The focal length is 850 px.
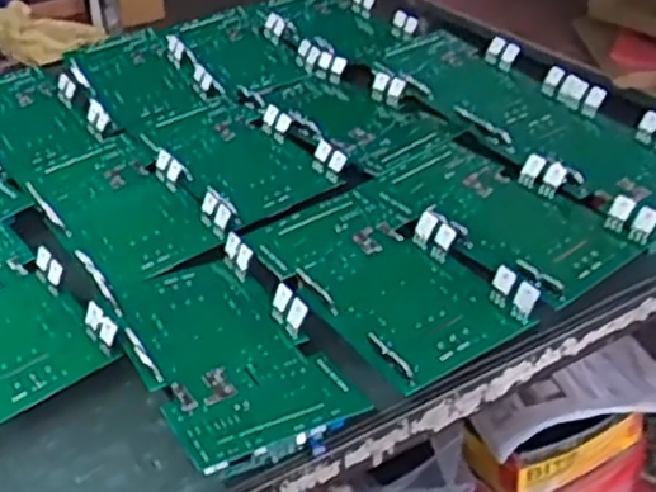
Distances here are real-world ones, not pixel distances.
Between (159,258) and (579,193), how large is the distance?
410 mm

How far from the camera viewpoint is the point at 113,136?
942mm

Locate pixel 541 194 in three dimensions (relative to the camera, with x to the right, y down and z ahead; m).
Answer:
(0.209, -0.050, 0.854)

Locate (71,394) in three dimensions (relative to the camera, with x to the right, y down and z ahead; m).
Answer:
(-0.200, 0.116, 0.654)

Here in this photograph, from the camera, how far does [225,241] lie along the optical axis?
0.765 m

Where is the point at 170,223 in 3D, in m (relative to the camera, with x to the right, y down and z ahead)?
(-0.148, -0.021, 0.796)

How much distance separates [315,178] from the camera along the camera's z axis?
2.836 ft

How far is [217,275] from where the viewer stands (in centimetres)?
73.3

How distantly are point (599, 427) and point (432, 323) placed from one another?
0.301 m

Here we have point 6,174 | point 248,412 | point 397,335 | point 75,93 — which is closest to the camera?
point 248,412

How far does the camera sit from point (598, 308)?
72.4cm

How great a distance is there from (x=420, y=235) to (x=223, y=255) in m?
0.174

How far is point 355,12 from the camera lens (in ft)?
4.183

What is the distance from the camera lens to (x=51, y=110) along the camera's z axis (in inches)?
39.73

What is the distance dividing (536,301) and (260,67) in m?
0.581

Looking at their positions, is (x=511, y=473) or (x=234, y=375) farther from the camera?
(x=511, y=473)

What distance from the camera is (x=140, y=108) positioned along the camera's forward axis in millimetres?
1007

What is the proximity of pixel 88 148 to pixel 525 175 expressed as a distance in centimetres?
46.2

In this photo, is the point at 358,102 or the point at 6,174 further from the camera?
the point at 358,102

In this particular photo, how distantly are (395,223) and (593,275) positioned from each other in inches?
7.05

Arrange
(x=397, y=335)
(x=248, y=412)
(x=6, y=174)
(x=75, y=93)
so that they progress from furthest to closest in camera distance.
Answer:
(x=75, y=93), (x=6, y=174), (x=397, y=335), (x=248, y=412)

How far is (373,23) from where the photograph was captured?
4.101 feet

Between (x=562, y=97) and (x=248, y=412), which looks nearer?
(x=248, y=412)
